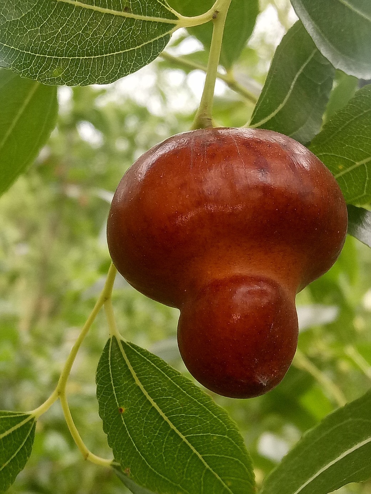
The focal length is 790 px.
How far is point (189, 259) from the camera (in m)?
0.104
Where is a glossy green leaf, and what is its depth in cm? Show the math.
Location: (295, 88)
Endpoints: (286, 135), (301, 23)
Size in the image = √((301 − 286)² + (135 − 23)²) = 113 px
Actual size ≈ 1.8 cm
Depth = focal length × actual size ÷ size in the image = 790 × 1.8 ÷ 113 = 12.6 cm
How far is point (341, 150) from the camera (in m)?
0.126
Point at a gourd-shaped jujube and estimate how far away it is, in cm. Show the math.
Location: (228, 247)
Endpoints: (214, 128), (245, 397)
Size in the image = √((245 − 214)² + (397 − 128)²) = 271 px
Actual size ≈ 3.6 cm
Depth = focal length × actual size ÷ size in the image = 790 × 3.6 ÷ 271 = 10.5 cm
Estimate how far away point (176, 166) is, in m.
0.104
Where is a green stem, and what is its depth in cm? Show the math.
Location: (67, 371)
Endpoints: (84, 456), (112, 264)
Size in the image = √((112 − 84)² + (456 − 264)²) = 194 px
Actual size ≈ 3.3 cm
Depth = focal length × actual size ÷ size in the image = 790 × 3.3 ÷ 194 = 13.4 cm
